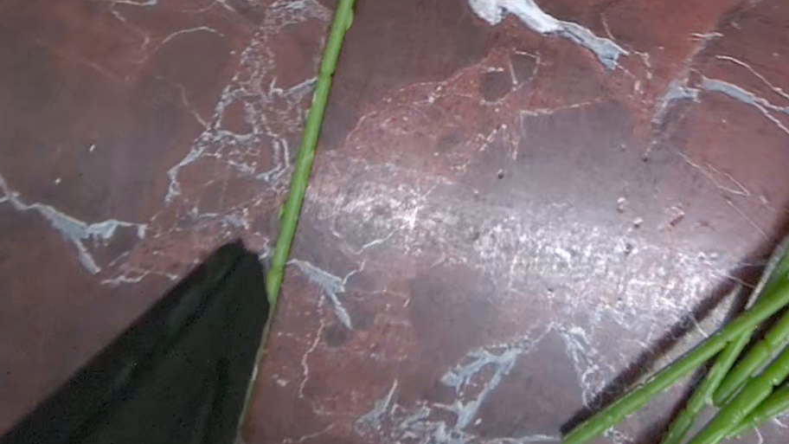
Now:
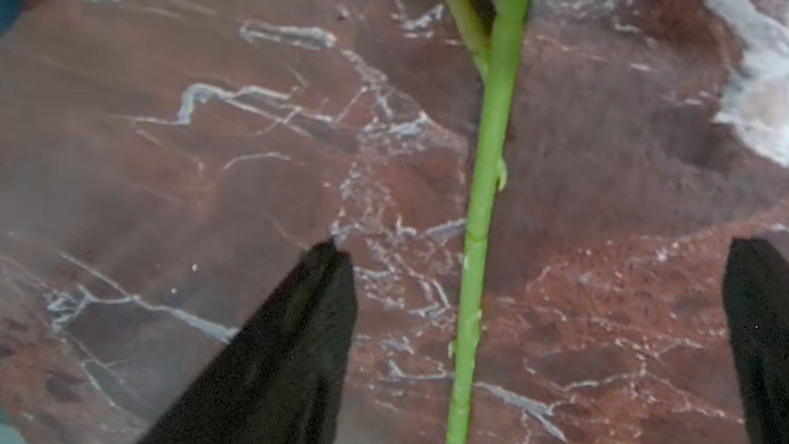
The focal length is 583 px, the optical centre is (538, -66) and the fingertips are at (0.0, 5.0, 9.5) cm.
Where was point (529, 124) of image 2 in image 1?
out of view
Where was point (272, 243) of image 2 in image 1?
[173, 112]
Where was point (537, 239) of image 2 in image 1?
[360, 90]
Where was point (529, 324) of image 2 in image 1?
[343, 177]
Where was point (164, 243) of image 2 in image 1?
[75, 119]
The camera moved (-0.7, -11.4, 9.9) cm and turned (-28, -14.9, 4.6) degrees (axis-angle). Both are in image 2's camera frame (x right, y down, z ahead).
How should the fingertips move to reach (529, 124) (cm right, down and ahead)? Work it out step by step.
Match in image 1: out of view, so can't triangulate
Depth by eye ≈ 10.9 cm
Right of the camera ≈ -0.2 cm
Down from the camera ≈ 3.3 cm
From the fingertips = (right, down, depth) - fingertips = (-0.2, 3.3, 10.9) - (0.0, 5.0, 9.5) = (-0.2, -1.7, 1.4) cm
Between the fingers? no
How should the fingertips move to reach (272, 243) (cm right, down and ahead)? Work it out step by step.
Match in image 1: (173, 112)
Lens distortion: small
With the camera's turn undone = (173, 112) rotated by (28, 14.9, -4.6) degrees = (370, -165)
Disparity in y = -165 - 243 = -408 px
Pixels from centre = -165 - (-66) = -99 px
Depth = (focal length * move down - pixels from centre * move ahead) / disparity = (583 * (-11.4) - (-99) * 9.9) / (-408) = (-6646.2 - (-980.1)) / (-408) = -5666.1 / (-408) = 13.9 cm
Right of the camera ≈ -6.4 cm
Down from the camera ≈ 6.9 cm
From the fingertips = (right, down, depth) - fingertips = (-6.4, 6.9, 13.9) - (0.0, 5.0, 9.5) = (-6.4, 1.9, 4.4) cm
Between the fingers? no
